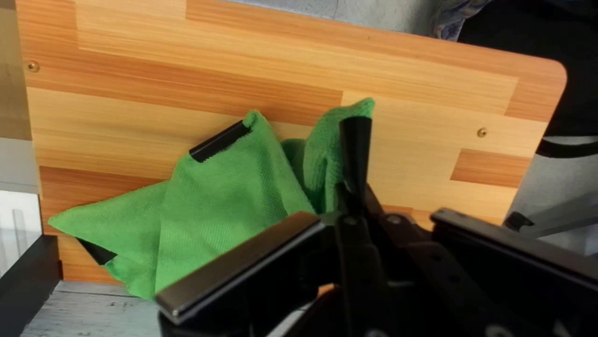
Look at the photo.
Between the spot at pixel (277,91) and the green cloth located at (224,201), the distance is 9 cm.
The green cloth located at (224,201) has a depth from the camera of 27 cm.
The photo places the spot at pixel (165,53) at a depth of 24 cm.
